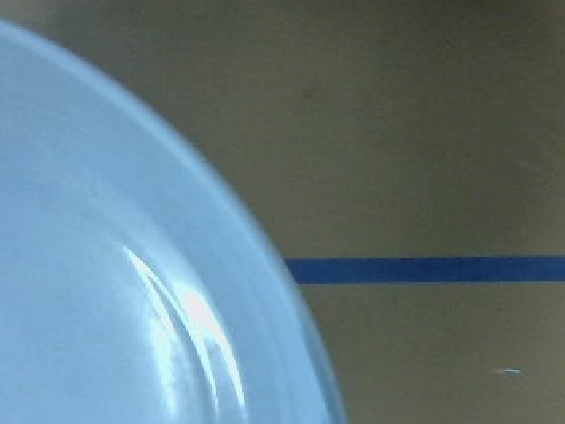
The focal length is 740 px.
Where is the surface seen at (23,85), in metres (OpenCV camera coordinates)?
(-0.063, -0.031, 0.180)

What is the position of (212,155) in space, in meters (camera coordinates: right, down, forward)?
(-0.026, -0.021, 0.273)

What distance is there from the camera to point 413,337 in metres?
0.281

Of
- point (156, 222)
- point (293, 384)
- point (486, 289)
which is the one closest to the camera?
point (293, 384)

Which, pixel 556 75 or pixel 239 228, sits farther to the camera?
pixel 556 75

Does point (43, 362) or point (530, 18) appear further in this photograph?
point (530, 18)

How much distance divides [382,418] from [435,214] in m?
0.085

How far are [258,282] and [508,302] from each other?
0.131 metres

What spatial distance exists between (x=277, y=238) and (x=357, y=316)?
43mm

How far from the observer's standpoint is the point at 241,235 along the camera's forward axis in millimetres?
181

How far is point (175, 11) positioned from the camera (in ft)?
0.861

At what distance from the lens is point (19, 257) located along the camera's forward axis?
197 millimetres

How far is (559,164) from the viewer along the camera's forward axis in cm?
26.1

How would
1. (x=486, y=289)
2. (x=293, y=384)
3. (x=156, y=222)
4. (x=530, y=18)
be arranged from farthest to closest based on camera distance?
(x=486, y=289) > (x=530, y=18) > (x=156, y=222) > (x=293, y=384)

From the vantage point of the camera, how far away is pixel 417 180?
26.7 cm

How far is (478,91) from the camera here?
0.848 ft

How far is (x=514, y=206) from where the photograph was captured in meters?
0.266

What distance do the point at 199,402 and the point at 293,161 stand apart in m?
0.105

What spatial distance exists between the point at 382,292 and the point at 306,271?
0.098ft

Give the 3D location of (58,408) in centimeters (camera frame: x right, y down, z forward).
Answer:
(-6.2, 5.4, 20.4)

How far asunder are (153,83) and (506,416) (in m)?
0.184

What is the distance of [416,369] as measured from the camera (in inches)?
11.20
